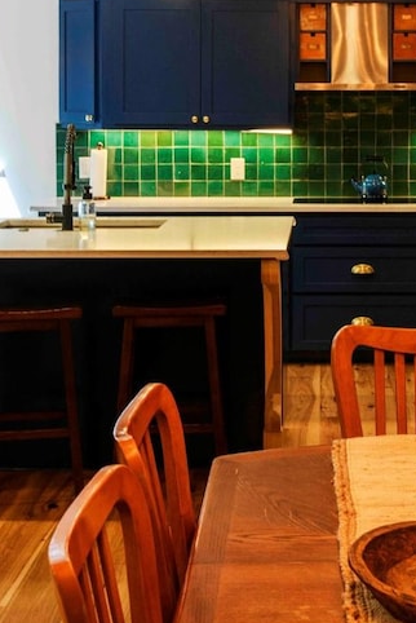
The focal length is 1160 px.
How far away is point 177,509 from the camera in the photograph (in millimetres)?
2007

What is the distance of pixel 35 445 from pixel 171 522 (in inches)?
108

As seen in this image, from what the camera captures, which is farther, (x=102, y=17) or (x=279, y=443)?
(x=102, y=17)

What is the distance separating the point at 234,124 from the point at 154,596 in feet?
17.9

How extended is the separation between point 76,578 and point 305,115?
6164 millimetres

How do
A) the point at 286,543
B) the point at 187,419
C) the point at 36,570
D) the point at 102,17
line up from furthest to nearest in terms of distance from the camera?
the point at 102,17 → the point at 187,419 → the point at 36,570 → the point at 286,543

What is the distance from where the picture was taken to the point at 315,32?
22.4 feet

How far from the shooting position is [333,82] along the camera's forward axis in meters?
6.84

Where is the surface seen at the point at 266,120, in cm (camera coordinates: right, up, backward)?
(35, 113, -683)

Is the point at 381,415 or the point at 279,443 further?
the point at 279,443

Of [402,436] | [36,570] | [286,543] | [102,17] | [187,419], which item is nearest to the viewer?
[286,543]

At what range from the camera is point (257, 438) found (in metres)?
4.55

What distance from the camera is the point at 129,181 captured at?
23.6ft

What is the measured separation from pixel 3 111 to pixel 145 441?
5.53m

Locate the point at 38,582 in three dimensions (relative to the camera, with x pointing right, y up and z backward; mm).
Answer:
(-509, -809, -3547)

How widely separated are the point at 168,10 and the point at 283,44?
71 centimetres

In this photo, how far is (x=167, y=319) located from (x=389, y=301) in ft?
9.18

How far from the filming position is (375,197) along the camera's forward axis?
22.7 ft

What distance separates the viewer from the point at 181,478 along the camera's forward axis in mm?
1997

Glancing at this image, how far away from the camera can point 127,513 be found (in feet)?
5.07

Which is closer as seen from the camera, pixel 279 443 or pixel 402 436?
pixel 402 436

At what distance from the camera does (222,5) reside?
675cm

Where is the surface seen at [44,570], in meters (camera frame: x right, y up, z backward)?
(-0.50, -0.79, -3.63)
